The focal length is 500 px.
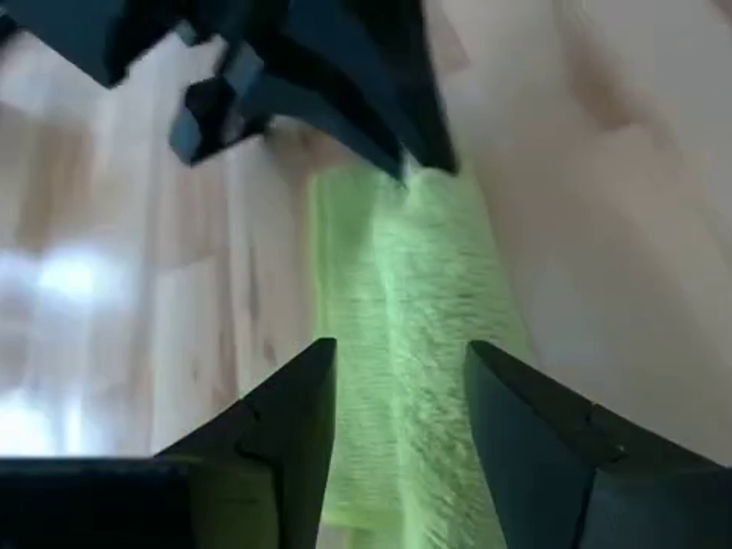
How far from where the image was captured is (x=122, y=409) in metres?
0.211

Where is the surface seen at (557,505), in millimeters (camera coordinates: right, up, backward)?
(26, -32, -68)

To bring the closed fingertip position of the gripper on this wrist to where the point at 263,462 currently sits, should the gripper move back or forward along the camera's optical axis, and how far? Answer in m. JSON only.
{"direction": "back", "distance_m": 0.053}

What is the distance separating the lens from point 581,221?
0.164 meters

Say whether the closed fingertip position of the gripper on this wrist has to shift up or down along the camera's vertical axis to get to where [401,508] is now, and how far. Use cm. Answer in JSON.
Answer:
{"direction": "down", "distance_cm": 5.0}

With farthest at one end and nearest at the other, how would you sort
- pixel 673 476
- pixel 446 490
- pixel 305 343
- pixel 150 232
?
pixel 150 232 → pixel 305 343 → pixel 446 490 → pixel 673 476

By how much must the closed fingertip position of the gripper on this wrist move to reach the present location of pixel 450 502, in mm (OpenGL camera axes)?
(13, -41, -22)

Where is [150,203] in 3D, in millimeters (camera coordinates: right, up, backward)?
(-115, 38, -263)

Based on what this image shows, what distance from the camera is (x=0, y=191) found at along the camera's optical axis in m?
0.335

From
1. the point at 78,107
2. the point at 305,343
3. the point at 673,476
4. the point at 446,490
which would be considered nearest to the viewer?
the point at 673,476

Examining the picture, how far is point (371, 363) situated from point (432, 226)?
0.052m

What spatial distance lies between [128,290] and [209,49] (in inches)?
6.28

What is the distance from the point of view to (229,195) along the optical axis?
23.9 centimetres

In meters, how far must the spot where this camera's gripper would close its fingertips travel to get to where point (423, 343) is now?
0.045

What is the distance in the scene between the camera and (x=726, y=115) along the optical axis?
15.9 centimetres

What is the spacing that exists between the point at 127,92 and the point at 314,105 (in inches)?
8.51

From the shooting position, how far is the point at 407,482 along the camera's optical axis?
14.2 centimetres

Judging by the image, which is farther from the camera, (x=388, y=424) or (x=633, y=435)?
(x=388, y=424)

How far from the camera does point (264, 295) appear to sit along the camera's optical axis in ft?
0.672

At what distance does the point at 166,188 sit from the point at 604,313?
0.219 m

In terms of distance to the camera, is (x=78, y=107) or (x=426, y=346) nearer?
(x=426, y=346)

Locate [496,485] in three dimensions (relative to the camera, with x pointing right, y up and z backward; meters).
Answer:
(0.023, -0.038, -0.088)

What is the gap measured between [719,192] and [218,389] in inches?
7.34

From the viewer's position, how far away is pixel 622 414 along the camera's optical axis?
0.451ft

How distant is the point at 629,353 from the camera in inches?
5.62

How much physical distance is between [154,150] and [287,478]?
266 millimetres

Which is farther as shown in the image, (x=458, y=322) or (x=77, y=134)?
(x=77, y=134)
